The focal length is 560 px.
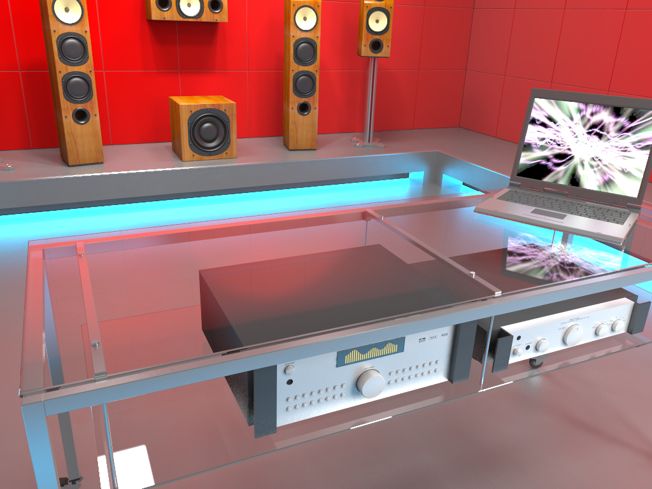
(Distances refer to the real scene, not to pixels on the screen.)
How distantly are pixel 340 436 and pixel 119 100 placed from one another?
10.1ft

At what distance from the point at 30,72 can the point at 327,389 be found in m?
3.51

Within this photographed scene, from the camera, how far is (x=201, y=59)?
4011 millimetres

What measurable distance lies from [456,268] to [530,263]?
159mm

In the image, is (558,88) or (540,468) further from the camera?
(558,88)

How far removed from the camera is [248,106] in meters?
4.27

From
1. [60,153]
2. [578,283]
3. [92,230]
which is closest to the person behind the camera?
[578,283]

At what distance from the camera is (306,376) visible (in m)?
0.93

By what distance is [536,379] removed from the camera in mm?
1952

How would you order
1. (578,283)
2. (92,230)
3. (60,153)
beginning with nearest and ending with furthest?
(578,283) < (92,230) < (60,153)

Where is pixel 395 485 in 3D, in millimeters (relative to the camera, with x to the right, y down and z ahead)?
(182, 634, 1485)

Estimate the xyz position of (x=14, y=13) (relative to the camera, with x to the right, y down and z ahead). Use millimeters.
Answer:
(-1906, -1416, 3454)

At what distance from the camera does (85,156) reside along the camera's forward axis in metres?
3.40

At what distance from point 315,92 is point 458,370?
10.2 ft

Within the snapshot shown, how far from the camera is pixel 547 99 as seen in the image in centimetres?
154

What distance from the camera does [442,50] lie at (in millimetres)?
4809

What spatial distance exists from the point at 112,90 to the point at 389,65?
2.18 meters

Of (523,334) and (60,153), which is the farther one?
(60,153)

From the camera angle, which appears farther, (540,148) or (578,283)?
(540,148)

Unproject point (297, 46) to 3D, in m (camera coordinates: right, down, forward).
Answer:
(-0.19, -1.31, 3.75)

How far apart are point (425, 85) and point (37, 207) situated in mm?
3191

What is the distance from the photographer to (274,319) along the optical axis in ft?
2.92

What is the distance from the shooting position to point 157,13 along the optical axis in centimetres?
358
